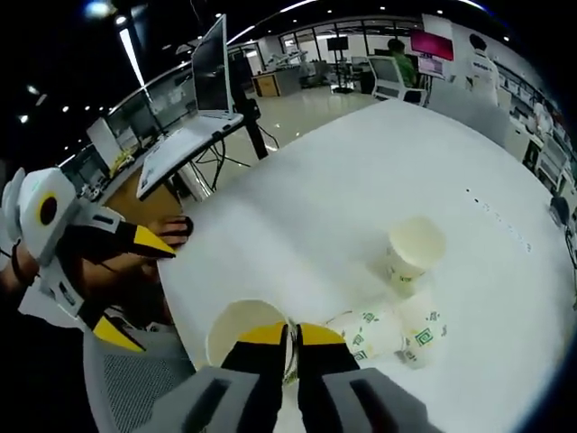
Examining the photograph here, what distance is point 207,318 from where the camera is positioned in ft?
0.826

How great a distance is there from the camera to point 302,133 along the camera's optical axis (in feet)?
7.017

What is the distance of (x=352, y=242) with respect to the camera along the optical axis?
28.2 cm

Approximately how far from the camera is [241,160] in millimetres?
2051

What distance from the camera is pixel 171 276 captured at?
12.52 inches

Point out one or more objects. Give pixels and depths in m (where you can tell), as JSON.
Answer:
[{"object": "pink screen", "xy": [435, 47]}, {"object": "laptop", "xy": [203, 99], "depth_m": 0.405}]

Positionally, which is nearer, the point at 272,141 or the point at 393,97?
the point at 393,97

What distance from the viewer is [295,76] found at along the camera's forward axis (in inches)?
133.67

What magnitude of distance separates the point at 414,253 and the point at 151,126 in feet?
20.749

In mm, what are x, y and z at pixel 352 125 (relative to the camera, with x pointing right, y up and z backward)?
(207, 347, -532)

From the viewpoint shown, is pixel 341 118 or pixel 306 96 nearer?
pixel 341 118

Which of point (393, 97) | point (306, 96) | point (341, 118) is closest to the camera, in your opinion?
point (341, 118)

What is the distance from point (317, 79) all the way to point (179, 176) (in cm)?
430.5

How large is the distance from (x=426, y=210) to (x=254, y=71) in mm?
6108

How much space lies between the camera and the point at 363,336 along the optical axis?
149 mm

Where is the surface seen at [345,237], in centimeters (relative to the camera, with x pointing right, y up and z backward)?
(8.7, -1.0, -28.9)

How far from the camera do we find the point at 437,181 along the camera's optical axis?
316 mm

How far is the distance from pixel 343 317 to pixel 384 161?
1.221 feet
